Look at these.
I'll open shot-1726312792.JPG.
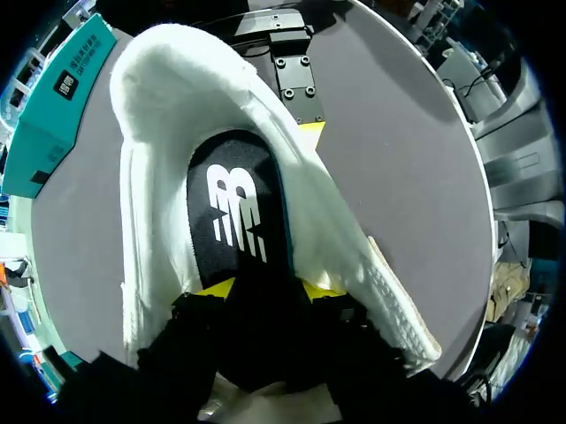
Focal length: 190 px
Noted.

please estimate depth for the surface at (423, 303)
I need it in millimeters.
133 mm
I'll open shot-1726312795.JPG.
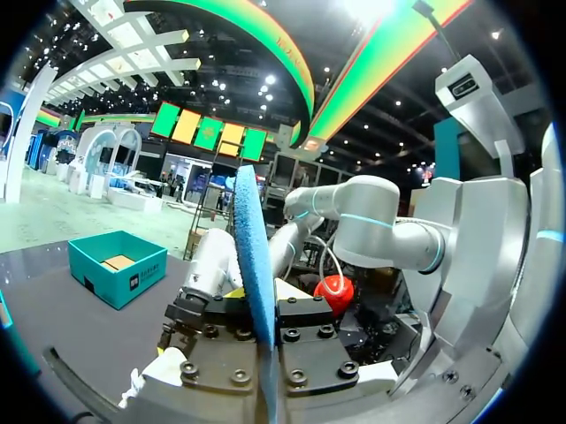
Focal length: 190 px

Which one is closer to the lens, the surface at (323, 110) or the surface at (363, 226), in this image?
the surface at (363, 226)
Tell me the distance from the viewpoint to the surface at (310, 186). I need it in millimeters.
2352 mm
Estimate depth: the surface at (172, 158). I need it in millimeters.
6291 mm
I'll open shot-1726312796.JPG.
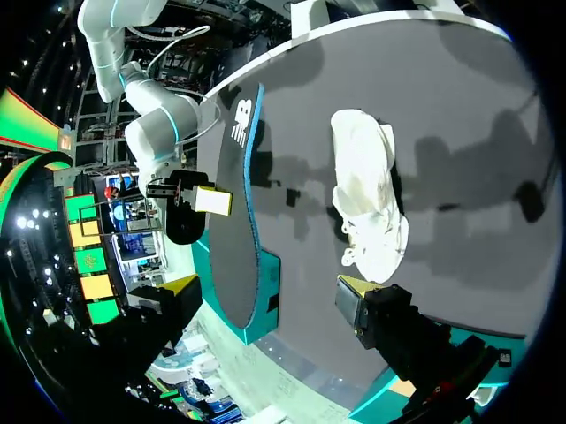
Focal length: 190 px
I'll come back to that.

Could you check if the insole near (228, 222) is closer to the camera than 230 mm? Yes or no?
yes
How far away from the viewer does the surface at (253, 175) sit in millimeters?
554 mm
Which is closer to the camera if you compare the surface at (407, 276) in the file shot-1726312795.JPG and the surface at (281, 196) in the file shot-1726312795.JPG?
the surface at (407, 276) in the file shot-1726312795.JPG
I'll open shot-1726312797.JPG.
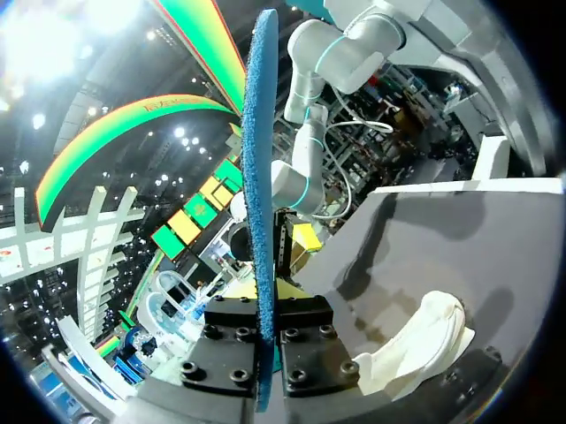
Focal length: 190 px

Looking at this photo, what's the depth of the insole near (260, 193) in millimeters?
60 mm
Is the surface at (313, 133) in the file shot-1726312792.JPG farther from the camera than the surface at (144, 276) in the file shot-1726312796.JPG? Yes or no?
no
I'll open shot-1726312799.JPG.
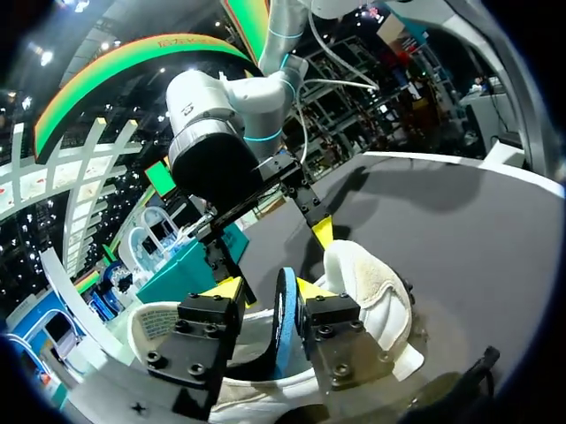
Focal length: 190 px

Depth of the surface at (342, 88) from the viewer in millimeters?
1834 mm
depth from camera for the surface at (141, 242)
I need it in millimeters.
5195 mm
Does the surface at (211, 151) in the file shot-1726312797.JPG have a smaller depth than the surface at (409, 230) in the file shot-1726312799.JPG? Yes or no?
no
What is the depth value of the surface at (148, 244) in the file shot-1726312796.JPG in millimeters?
5376 mm
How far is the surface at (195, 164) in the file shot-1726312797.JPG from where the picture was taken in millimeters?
6291 mm
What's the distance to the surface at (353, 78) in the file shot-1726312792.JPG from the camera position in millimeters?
155 mm
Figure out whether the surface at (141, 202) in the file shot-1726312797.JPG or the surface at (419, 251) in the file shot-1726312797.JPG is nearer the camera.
the surface at (419, 251) in the file shot-1726312797.JPG
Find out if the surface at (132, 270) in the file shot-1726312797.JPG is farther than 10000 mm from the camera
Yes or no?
no
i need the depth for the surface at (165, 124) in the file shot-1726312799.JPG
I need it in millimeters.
5071 mm
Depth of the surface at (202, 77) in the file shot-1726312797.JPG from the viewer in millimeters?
3865 mm
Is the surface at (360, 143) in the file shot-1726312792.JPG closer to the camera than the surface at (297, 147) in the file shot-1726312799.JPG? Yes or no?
yes
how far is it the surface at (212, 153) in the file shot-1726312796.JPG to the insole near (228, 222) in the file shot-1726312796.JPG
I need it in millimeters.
664 mm
